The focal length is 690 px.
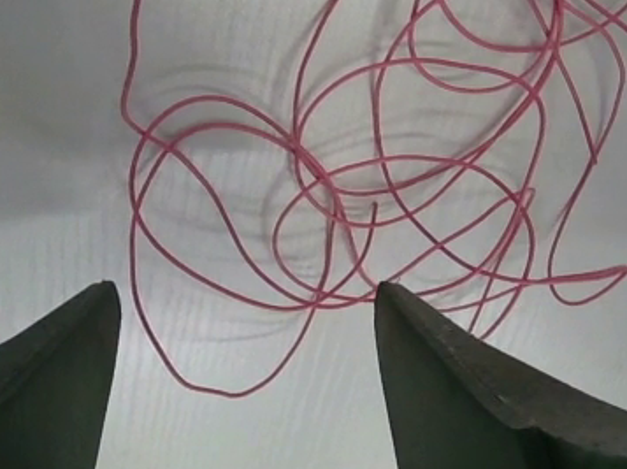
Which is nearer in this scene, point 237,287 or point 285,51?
point 285,51

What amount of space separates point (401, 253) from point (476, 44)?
0.213 feet

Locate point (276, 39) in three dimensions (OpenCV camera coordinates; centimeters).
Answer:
(-1.0, -4.6, 16.0)

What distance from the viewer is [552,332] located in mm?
259

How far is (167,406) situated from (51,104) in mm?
103

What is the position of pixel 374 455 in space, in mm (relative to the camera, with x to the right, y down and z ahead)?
(21, 83, 259)

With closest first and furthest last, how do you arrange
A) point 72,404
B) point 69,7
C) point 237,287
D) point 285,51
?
point 72,404 → point 69,7 → point 285,51 → point 237,287

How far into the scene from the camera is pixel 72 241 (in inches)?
6.53

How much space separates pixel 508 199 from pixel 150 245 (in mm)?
111

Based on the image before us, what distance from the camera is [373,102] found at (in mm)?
179

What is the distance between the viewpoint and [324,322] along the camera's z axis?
0.700 feet

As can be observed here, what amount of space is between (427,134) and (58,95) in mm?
99

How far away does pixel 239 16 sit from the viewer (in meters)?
0.15

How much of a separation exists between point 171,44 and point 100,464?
0.444 ft

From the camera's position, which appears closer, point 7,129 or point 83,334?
point 83,334

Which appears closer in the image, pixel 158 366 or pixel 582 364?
pixel 158 366

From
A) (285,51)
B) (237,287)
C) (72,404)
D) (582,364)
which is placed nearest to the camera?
(72,404)

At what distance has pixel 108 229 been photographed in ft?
0.55

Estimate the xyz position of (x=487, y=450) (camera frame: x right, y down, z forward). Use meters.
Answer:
(0.019, 0.025, 0.080)

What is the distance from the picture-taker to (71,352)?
0.10 m

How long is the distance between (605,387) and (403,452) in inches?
7.82

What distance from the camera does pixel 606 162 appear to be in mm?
223

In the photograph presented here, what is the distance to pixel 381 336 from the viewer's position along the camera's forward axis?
144mm
